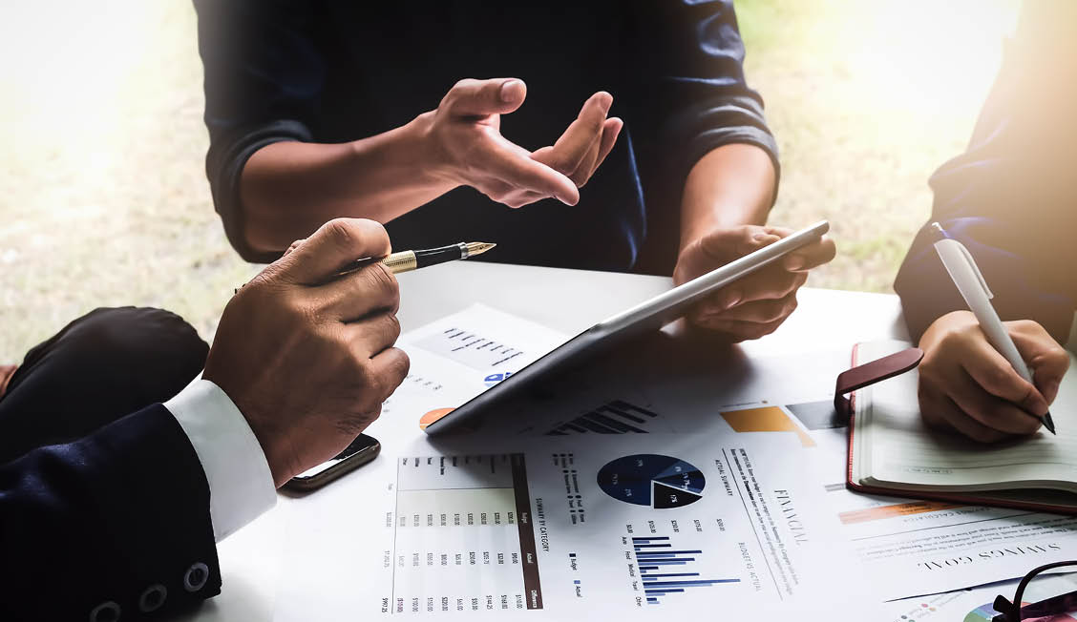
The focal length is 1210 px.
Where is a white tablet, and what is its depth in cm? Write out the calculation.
Position in the image: (622, 327)
Endpoints: (426, 427), (830, 224)
Apparent size = √((830 - 426)² + (427 - 224)²) = 452 px
Physical size ≈ 24.0 cm
Distance = focal length · physical size / apparent size = 1210 · 24.0 / 452 = 64.2 cm
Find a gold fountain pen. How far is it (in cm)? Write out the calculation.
Position in the image: (422, 258)
Endpoints: (341, 269), (496, 244)
Apparent size = √((496 - 341)² + (269 - 244)²) = 157 px
Physical size ≈ 8.4 cm
Distance = focal length · physical size / apparent size = 1210 · 8.4 / 157 = 64.7 cm
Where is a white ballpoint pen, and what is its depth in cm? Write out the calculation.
Position in the image: (981, 302)
Endpoints: (934, 223), (1054, 431)
Apparent size = √((1054 - 934)² + (431 - 223)²) = 240 px
Physical size ≈ 13.9 cm
Distance = focal length · physical size / apparent size = 1210 · 13.9 / 240 = 70.1 cm
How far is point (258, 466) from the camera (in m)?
0.58
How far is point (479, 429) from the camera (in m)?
0.69
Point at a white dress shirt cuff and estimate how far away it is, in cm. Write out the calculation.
Position in the image: (225, 455)
Endpoints: (195, 380), (251, 520)
Apparent size = √((251 - 195)² + (520 - 380)²) = 151 px
Physical size ≈ 7.2 cm
Distance = focal length · physical size / apparent size = 1210 · 7.2 / 151 = 57.7 cm
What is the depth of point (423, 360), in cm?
76.2
